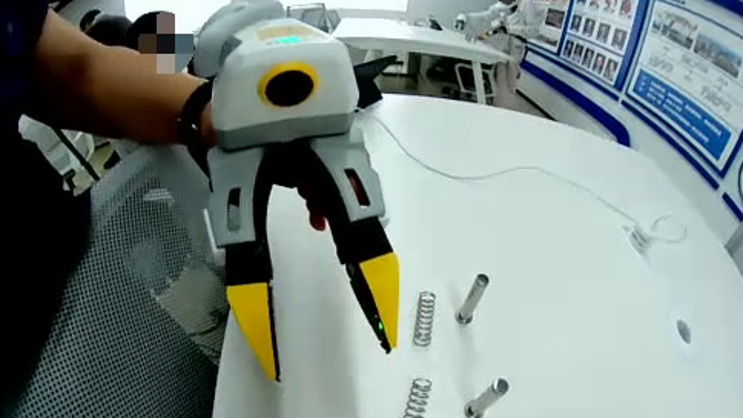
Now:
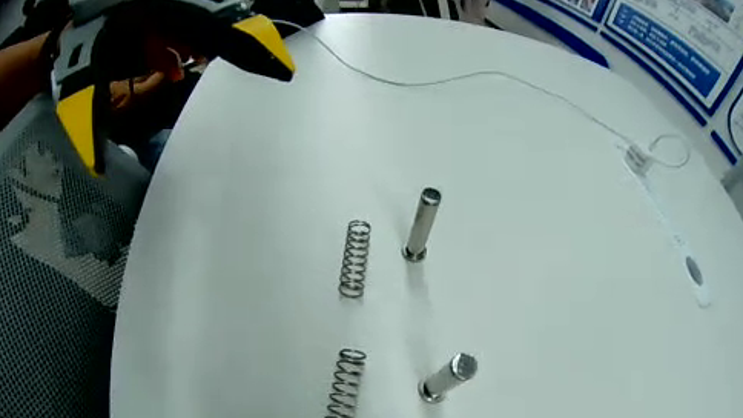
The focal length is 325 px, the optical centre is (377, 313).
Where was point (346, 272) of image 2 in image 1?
[418, 328]
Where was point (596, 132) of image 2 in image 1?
[609, 218]
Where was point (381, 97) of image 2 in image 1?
[438, 189]
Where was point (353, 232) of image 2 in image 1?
[423, 300]
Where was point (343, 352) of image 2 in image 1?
[415, 381]
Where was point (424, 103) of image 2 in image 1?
[472, 196]
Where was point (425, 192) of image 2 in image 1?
[479, 277]
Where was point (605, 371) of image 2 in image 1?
[601, 409]
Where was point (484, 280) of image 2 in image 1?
[513, 340]
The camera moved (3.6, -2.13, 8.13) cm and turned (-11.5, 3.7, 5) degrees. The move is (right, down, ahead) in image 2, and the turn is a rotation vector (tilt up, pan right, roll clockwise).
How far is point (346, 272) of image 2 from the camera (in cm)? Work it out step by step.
Match in image 1: (418, 328)
Lens distortion: small
With the camera's turn undone = (418, 328) rotated by (11.5, -3.7, -5) degrees = (395, 260)
Parallax in x = 395 - 346 = 49 px
Pixels from centre = 395 - 377 = 18 px
Depth = (focal length * move right - pixels from centre * move ahead) / parallax = (325 * 3.6 - 18 * 8.13) / 49 = (1170 - 146.34) / 49 = 1023.66 / 49 = 20.9 cm
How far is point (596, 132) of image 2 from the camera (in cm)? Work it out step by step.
Match in image 1: (609, 218)
Lens distortion: too large to triangulate
Depth ~ 33.9 cm
